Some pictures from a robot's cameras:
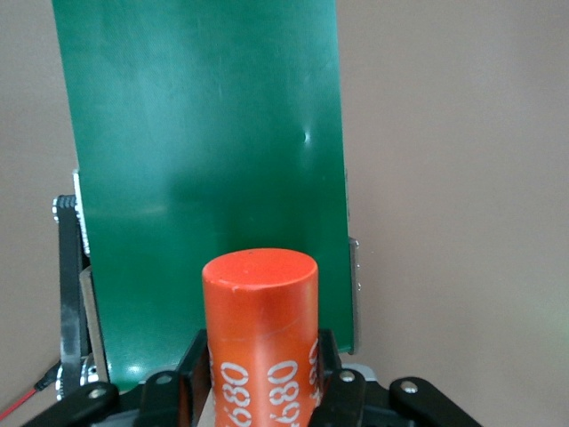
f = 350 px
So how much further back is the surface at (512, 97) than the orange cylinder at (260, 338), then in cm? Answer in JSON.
{"value_cm": 18.5}
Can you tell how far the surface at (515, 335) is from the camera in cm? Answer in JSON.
{"value_cm": 33.6}
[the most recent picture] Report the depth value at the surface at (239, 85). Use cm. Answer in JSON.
{"value_cm": 19.3}
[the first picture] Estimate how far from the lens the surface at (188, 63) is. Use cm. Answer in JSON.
{"value_cm": 18.7}
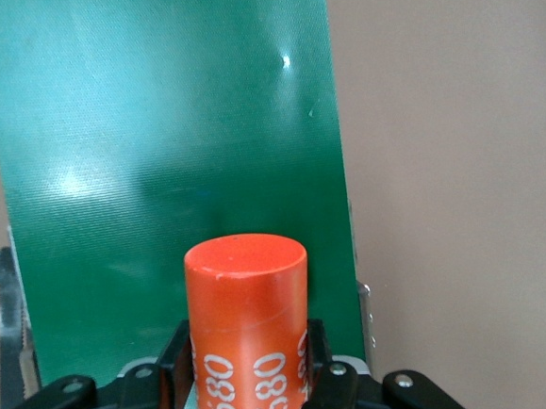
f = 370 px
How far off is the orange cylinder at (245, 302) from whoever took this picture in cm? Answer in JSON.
{"value_cm": 11.7}
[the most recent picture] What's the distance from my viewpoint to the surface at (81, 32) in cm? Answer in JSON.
{"value_cm": 15.4}
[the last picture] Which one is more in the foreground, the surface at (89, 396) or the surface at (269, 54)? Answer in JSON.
{"value": "surface at (89, 396)"}
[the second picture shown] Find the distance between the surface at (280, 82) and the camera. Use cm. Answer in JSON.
{"value_cm": 16.7}
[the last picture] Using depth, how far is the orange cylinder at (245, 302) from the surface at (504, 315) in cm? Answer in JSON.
{"value_cm": 25.3}
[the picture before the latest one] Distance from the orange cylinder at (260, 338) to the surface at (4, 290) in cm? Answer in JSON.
{"value_cm": 22.8}
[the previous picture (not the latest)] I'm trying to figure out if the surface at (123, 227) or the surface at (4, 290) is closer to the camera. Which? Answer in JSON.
{"value": "surface at (123, 227)"}
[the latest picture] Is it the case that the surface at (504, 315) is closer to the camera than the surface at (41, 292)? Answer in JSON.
{"value": false}
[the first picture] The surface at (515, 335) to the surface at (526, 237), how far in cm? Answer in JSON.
{"value_cm": 9.8}
